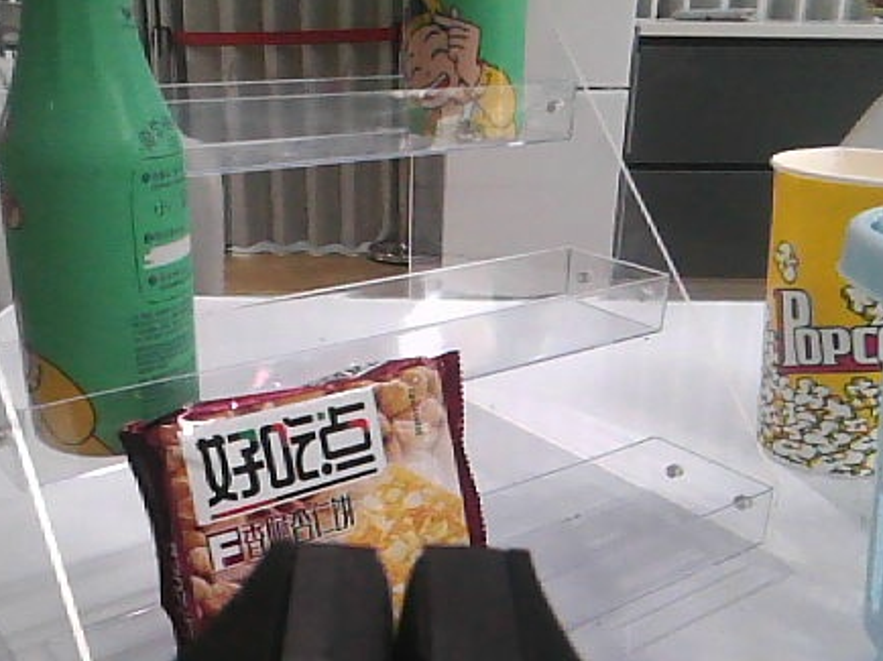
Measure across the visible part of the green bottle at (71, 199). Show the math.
True size ≈ 6.2 cm
Opposite edges: (3, 207), (184, 188)
Size in pixels = √((184 − 3)² + (207 − 188)²) = 182 px
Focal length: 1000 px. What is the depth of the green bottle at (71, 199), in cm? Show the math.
Distance = focal length × true size / size in pixels = 1000 × 6.2 / 182 = 34.1 cm
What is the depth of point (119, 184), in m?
0.346
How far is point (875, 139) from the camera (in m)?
1.594
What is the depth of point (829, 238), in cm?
54.5
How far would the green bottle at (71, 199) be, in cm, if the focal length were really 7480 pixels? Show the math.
Distance = focal length × true size / size in pixels = 7480 × 6.2 / 182 = 254.8 cm
